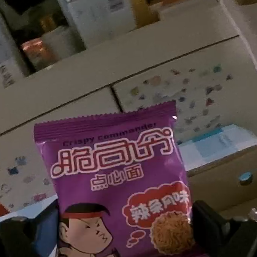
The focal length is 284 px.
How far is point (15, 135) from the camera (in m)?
0.398
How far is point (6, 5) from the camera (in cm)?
38.0
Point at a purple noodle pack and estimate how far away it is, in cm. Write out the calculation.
Location: (121, 191)
Opposite edges: (58, 211), (189, 189)
Size in pixels = sqrt((189 - 58)^2 + (211 - 189)^2) = 133 px
Physical size: about 6.1 cm
Depth = focal length * physical size / size in pixels = 284 * 6.1 / 133 = 13.0 cm
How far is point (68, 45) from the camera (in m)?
0.379
